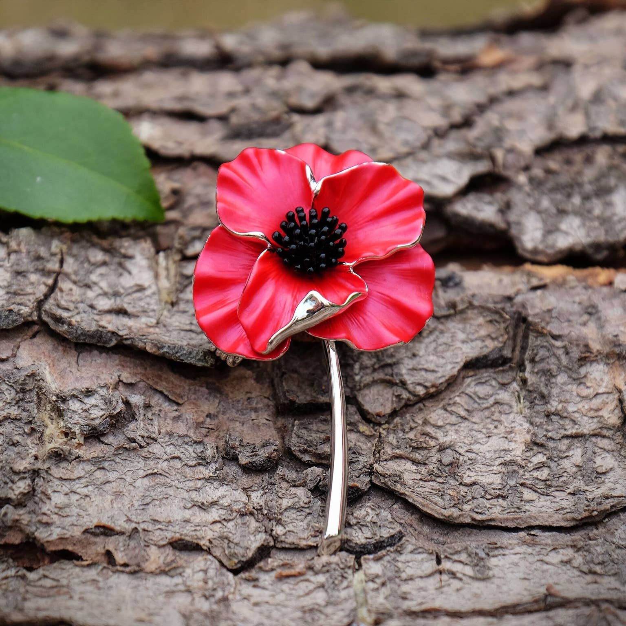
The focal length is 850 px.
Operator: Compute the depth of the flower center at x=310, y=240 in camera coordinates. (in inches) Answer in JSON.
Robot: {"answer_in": 4.7}
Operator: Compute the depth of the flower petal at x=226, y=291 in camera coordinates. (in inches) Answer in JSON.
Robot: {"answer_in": 4.8}
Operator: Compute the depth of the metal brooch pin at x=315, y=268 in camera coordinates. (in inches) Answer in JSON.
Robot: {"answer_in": 4.7}
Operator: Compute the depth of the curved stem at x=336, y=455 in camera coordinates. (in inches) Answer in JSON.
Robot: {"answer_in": 4.6}
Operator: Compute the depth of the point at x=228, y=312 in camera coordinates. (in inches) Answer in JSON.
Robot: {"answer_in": 4.7}
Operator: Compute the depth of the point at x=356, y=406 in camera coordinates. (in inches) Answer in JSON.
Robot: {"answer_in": 5.0}
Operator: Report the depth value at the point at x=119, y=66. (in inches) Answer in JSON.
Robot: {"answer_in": 6.3}
